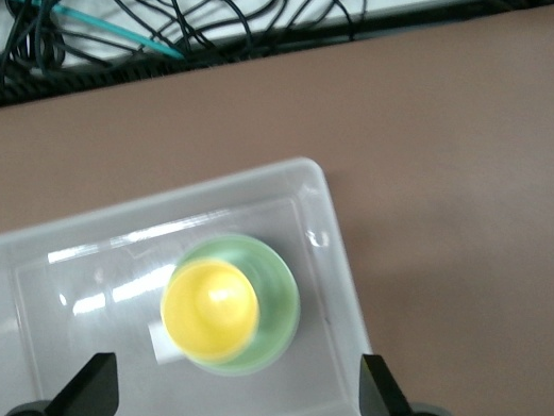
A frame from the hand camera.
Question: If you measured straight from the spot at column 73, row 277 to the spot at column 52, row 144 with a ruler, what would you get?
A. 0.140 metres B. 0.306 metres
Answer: A

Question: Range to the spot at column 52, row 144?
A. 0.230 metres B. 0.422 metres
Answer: B

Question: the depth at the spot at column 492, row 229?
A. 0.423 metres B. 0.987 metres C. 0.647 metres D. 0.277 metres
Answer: A

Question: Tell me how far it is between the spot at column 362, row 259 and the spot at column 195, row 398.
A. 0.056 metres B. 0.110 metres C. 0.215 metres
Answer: C

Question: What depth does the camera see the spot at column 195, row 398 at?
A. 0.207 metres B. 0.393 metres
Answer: B

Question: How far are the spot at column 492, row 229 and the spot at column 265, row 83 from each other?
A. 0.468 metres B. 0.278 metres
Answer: B

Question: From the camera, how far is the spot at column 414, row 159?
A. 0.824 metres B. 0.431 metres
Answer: B

